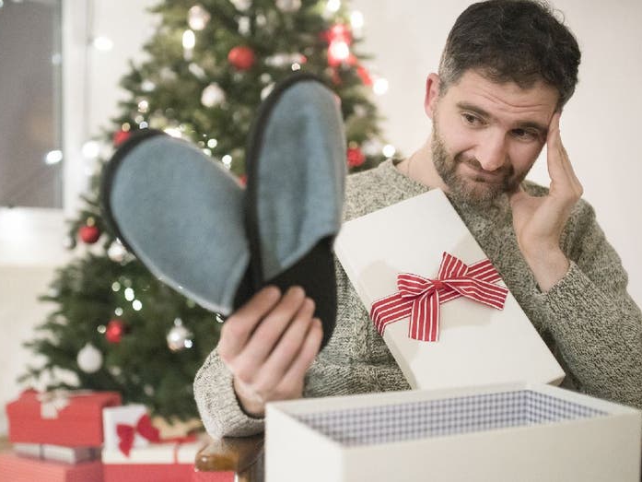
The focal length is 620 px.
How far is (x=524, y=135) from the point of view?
1148 millimetres

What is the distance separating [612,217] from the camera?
1.74 metres

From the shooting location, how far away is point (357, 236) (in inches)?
40.5

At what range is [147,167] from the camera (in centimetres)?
54

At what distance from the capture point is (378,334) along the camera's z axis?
3.68 ft

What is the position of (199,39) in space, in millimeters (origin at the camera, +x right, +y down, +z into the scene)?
(-420, -697, 2110)

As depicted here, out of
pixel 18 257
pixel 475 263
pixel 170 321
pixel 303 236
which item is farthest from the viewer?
pixel 18 257

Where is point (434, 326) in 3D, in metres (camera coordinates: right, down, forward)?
(0.17, 0.13, 0.94)

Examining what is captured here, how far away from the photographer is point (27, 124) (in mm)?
2935

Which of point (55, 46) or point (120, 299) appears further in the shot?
point (55, 46)

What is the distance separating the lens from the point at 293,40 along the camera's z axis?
2133 mm

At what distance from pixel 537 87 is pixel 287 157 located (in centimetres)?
69

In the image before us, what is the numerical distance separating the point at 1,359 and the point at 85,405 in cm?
102

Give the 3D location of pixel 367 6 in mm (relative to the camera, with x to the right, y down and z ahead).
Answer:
(197, -1008, 2674)

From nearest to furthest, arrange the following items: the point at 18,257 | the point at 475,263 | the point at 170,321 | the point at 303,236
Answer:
the point at 303,236 < the point at 475,263 < the point at 170,321 < the point at 18,257

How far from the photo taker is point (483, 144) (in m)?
1.14

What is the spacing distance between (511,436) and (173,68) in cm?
194

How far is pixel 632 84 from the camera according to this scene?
5.39ft

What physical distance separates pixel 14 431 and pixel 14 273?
93cm

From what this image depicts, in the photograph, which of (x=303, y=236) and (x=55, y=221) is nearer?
(x=303, y=236)

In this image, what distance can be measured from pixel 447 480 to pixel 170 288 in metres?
1.65

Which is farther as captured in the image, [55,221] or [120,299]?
[55,221]

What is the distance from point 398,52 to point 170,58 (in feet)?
3.04
